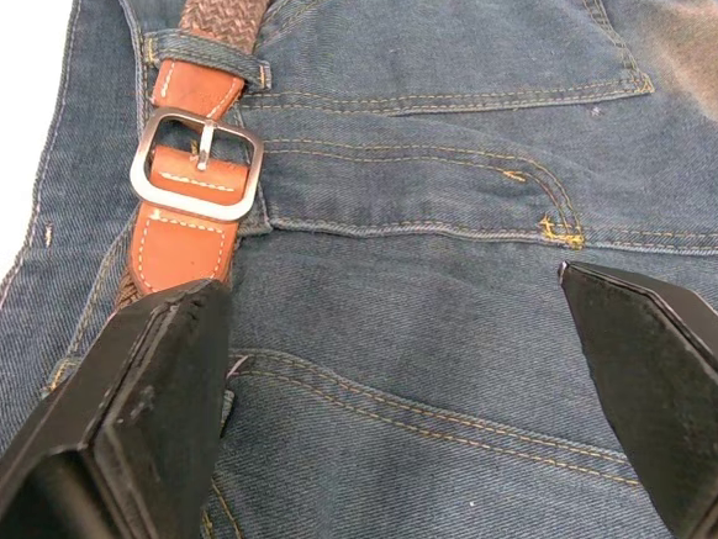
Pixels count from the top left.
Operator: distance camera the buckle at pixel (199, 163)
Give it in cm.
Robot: Depth: 14.5 centimetres.
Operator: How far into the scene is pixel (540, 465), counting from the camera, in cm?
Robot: It's roughly 15.1 centimetres from the lens.
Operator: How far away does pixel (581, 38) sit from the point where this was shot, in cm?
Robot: That's 25.3 centimetres.
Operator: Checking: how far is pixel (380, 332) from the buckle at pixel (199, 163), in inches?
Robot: About 3.1 inches, straight-line.
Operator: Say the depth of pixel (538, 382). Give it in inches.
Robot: That's 6.5 inches.
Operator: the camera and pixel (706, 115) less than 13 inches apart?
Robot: yes
